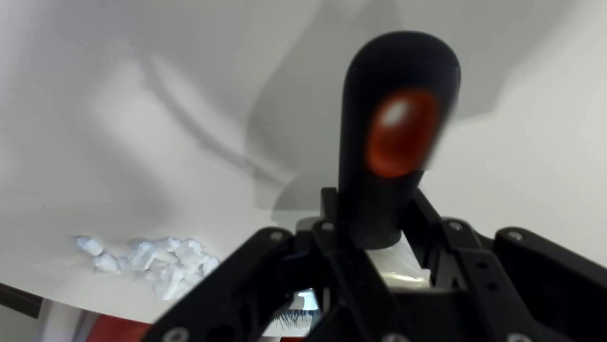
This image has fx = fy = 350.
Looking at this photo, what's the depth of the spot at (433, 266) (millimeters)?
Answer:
The camera is 131 mm from the spot at (433, 266).
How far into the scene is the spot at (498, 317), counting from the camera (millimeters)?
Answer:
The camera is 75 mm from the spot at (498, 317).
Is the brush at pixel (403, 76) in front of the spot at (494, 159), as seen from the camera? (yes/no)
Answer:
yes
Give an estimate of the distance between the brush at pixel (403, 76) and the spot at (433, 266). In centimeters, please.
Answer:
Roughly 7.3 cm.
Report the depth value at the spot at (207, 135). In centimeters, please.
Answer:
Around 26.0 cm.
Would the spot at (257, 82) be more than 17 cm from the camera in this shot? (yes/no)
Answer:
yes
